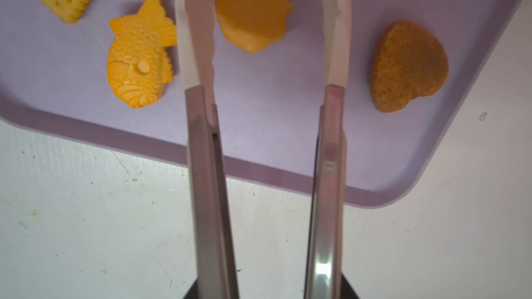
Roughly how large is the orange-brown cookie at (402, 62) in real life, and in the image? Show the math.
Real size ≈ 4.8 cm
Endpoints: (387, 29), (418, 96)
Size in pixels = √((418 - 387)² + (96 - 29)²) = 74 px
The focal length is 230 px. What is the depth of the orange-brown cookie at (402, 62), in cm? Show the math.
Depth = focal length × real size / size in pixels = 230 × 4.8 / 74 = 14.9 cm
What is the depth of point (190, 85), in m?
0.09
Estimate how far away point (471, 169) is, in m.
0.20
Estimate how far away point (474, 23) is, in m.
0.15
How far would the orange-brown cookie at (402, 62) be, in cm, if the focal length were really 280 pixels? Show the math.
Depth = focal length × real size / size in pixels = 280 × 4.8 / 74 = 18.2 cm
